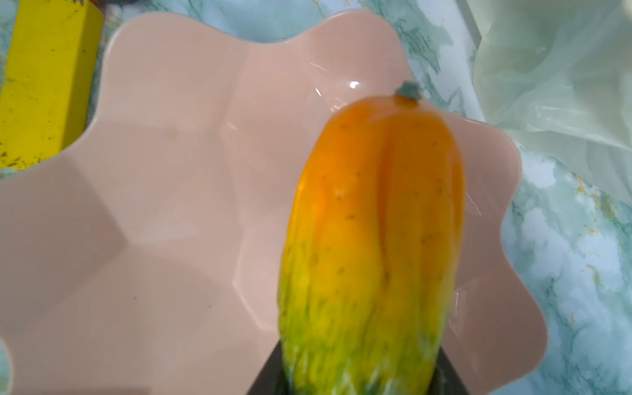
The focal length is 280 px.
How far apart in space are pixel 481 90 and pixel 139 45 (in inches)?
8.67

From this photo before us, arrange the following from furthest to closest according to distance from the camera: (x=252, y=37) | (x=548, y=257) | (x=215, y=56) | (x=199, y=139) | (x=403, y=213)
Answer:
(x=548, y=257) > (x=252, y=37) > (x=199, y=139) > (x=215, y=56) > (x=403, y=213)

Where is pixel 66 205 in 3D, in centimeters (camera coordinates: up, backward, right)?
(-0.3, -13.2, -10.3)

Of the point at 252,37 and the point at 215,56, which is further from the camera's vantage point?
the point at 252,37

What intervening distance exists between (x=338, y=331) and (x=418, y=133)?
0.156ft

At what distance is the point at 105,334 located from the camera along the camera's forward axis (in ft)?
0.47

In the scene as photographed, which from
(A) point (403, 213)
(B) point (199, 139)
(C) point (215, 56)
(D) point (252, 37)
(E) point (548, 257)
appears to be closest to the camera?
(A) point (403, 213)

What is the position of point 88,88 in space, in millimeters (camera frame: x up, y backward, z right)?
(59, -173, -127)

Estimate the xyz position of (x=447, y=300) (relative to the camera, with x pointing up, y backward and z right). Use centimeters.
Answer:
(-2.4, -6.7, 3.3)

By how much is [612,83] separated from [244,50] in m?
0.17

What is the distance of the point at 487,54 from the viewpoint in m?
0.19

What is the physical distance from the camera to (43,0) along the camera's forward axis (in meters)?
0.16

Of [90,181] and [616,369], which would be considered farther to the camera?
[616,369]

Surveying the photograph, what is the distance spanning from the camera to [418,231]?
0.204 ft

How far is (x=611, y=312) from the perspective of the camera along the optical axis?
0.715 ft

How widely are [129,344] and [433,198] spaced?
159mm

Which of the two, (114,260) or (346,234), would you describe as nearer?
(346,234)

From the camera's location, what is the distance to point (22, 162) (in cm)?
15.9

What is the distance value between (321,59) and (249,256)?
0.12 m

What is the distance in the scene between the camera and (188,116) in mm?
145

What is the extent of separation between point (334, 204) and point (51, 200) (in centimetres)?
12.8

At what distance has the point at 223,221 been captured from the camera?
0.566ft

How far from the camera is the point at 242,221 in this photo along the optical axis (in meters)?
0.18
